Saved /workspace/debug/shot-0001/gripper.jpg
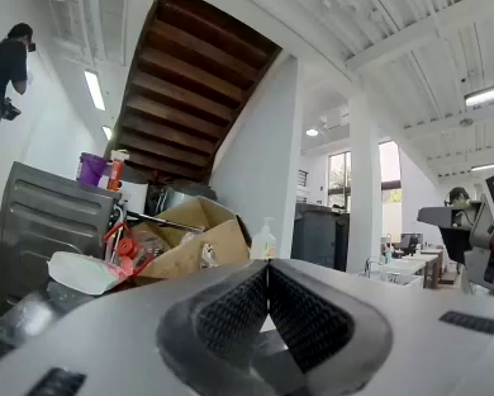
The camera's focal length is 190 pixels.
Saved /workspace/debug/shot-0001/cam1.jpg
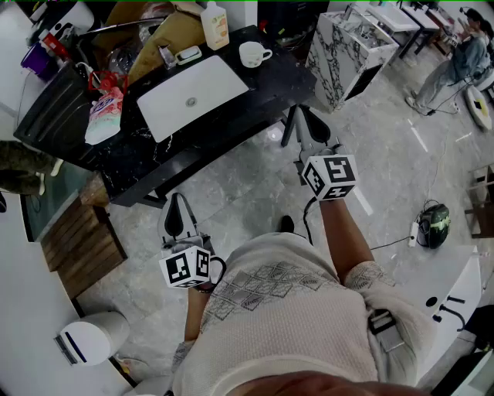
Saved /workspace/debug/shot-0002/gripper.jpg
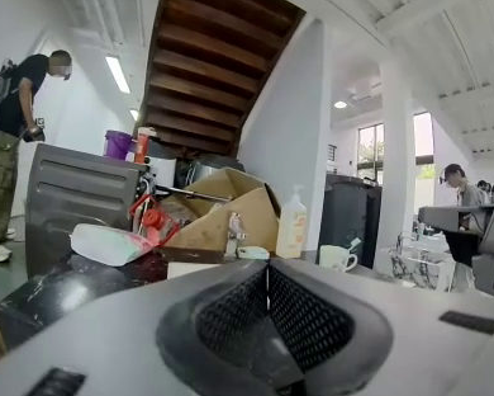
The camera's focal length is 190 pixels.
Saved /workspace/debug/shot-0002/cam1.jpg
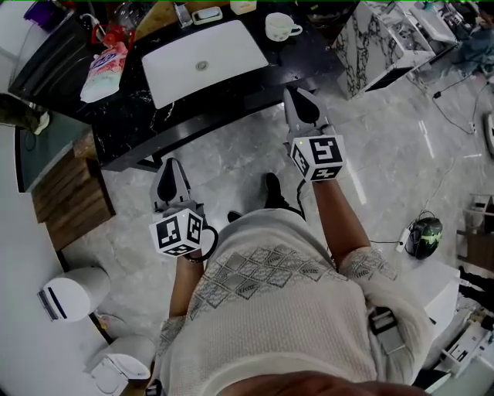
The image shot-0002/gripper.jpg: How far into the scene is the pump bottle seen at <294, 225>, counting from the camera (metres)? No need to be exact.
I'd say 0.8 m.

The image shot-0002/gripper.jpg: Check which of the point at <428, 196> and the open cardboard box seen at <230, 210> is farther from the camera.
the point at <428, 196>

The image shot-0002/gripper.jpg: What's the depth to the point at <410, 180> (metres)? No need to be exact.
About 1.3 m from the camera.

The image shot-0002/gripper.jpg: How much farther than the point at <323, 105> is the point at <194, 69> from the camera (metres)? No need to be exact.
The point at <194, 69> is farther by 0.5 m.

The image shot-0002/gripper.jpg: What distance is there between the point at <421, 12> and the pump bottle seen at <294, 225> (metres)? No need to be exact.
About 2.1 m, straight-line.

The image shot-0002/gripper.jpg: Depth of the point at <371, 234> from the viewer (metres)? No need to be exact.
The depth is 1.6 m.

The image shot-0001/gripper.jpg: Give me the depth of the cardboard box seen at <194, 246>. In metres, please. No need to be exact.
I'd estimate 0.8 m.

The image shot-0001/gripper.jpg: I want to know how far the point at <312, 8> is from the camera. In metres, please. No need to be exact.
Estimated at 1.1 m.

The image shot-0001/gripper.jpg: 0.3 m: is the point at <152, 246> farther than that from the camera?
yes

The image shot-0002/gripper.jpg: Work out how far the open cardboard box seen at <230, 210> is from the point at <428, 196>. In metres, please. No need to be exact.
Around 5.9 m.

